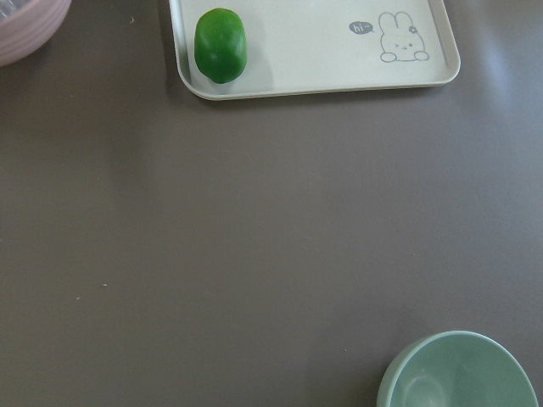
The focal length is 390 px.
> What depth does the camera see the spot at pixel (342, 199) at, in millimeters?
The camera is 385 mm from the spot at pixel (342, 199).
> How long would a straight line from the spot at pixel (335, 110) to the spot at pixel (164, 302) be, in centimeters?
Around 25 cm.
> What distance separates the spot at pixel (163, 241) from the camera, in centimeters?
It's about 34 cm away.
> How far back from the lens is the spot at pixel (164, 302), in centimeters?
The camera is 33 cm from the spot at pixel (164, 302).
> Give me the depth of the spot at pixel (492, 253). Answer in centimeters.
Looks like 40 cm.
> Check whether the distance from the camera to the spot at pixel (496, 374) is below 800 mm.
yes
